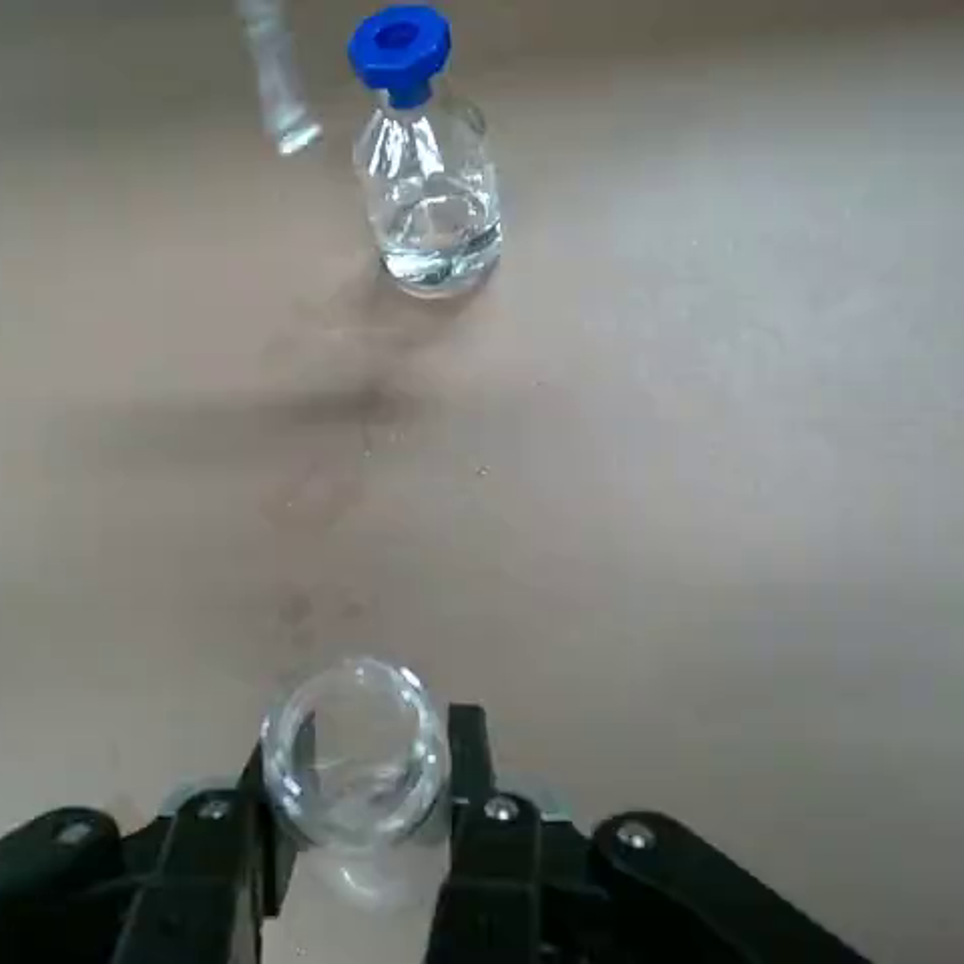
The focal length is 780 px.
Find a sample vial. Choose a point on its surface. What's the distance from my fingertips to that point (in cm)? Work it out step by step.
Where the fingertips would meet: pixel (382, 746), depth ≈ 15.6 cm
Sample vial: pixel (356, 752), depth ≈ 12.4 cm
Ahead = object depth - fingertip depth = 12.4 - 15.6 = -3.2 cm
Right of the fingertips ≈ -0.2 cm
Down from the fingertips ≈ -0.9 cm
Distance = √(ahead² + right² + down²) = √((-3.2)² + (-0.2)² + (-0.9)²) = 3.3 cm
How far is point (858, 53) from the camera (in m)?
0.370
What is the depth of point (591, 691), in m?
0.264
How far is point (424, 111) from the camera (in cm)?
28.7
